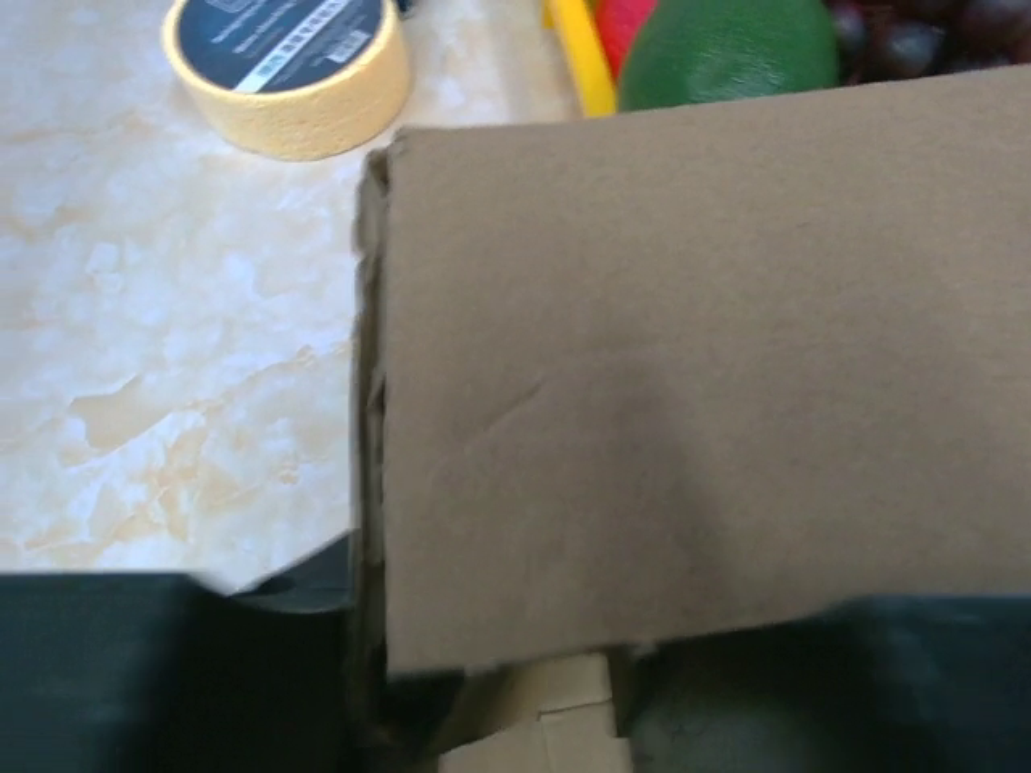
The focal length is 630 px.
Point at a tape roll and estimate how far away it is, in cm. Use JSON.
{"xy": [281, 116], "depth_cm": 27.3}
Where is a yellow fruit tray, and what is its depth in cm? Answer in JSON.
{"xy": [585, 57], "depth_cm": 23.6}
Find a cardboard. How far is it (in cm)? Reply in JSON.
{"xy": [696, 358], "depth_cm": 5.8}
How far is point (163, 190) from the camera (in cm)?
29.7
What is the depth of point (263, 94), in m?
0.265
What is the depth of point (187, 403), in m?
0.256
